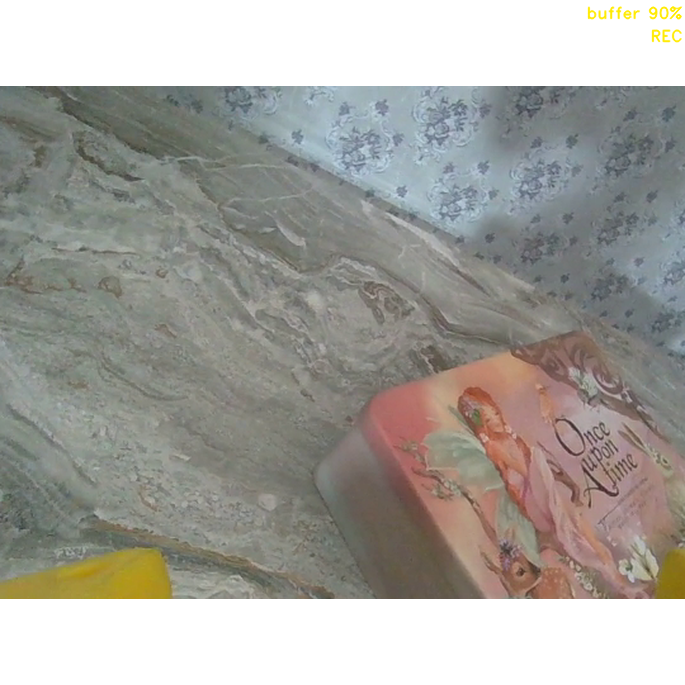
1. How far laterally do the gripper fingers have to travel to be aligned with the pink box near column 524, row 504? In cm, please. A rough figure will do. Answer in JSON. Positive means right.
{"right_cm": 6}
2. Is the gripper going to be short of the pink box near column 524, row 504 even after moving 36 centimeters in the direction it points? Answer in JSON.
{"value": false}
